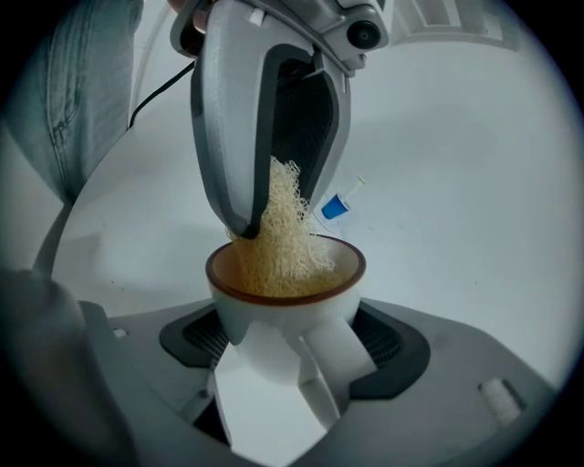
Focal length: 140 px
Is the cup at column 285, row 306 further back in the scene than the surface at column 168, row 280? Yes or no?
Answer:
No.
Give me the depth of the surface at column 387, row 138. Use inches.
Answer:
14.4 in.
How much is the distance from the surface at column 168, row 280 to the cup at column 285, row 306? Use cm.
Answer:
29.0 cm.
